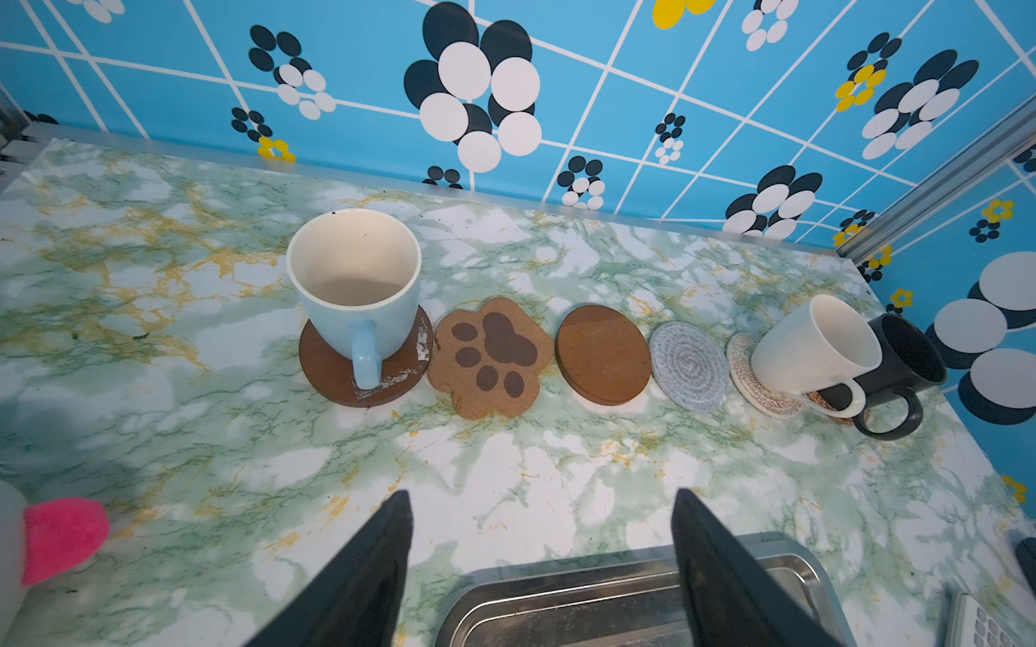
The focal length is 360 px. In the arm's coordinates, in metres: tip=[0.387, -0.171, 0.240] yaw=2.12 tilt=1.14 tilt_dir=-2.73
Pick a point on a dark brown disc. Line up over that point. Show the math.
Dark brown disc: pixel (331, 376)
Spot straight below the gripper: (444, 566)
Error right in the picture ≈ -0.117 m
Error up in the picture ≈ 0.125 m
Picture right, in the arm's axes = (cos(yaw), sin(yaw)) = (cos(2.12), sin(2.12)) = (-0.522, 0.853)
Picture up, in the arm's axes = (-sin(yaw), cos(yaw)) = (-0.853, -0.522)
Move = error right · picture right + error up · picture up = -0.117 · (-0.522, 0.853) + 0.125 · (-0.853, -0.522) = (-0.046, -0.165) m
Goal = tip + move = (0.387, -0.171) + (-0.046, -0.165) = (0.341, -0.336) m
Distance to move = √((-0.046)² + (-0.165)²) = 0.171 m
Lined up to begin with (within 0.02 m)? 0.171 ≥ 0.02, so no
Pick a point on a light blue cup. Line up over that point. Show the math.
Light blue cup: pixel (353, 280)
Spot straight below the gripper: (444, 566)
Error right in the picture ≈ -0.110 m
Error up in the picture ≈ 0.182 m
Picture right, in the arm's axes = (cos(yaw), sin(yaw)) = (cos(2.12), sin(2.12)) = (-0.522, 0.853)
Picture up, in the arm's axes = (-sin(yaw), cos(yaw)) = (-0.853, -0.522)
Move = error right · picture right + error up · picture up = -0.110 · (-0.522, 0.853) + 0.182 · (-0.853, -0.522) = (-0.098, -0.189) m
Goal = tip + move = (0.387, -0.171) + (-0.098, -0.189) = (0.289, -0.360) m
Distance to move = √((-0.098)² + (-0.189)²) = 0.213 m
Lined up to begin with (within 0.02 m)? 0.213 ≥ 0.02, so no
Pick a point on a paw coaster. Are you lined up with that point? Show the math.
Paw coaster: pixel (491, 359)
Spot straight below the gripper: (444, 566)
Error right in the picture ≈ 0.022 m
Error up in the picture ≈ 0.162 m
Picture right, in the arm's axes = (cos(yaw), sin(yaw)) = (cos(2.12), sin(2.12)) = (-0.522, 0.853)
Picture up, in the arm's axes = (-sin(yaw), cos(yaw)) = (-0.853, -0.522)
Move = error right · picture right + error up · picture up = 0.022 · (-0.522, 0.853) + 0.162 · (-0.853, -0.522) = (-0.150, -0.066) m
Goal = tip + move = (0.387, -0.171) + (-0.150, -0.066) = (0.237, -0.237) m
Distance to move = √((-0.150)² + (-0.066)²) = 0.164 m
Lined up (within 0.02 m)? 0.164 ≥ 0.02, so no
